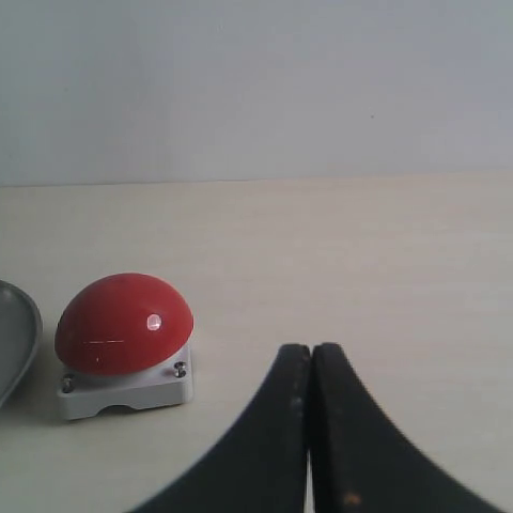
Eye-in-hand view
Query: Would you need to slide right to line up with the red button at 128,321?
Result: No
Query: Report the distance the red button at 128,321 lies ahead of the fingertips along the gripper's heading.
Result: 203mm forward.
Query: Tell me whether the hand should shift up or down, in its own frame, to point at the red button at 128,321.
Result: Down.
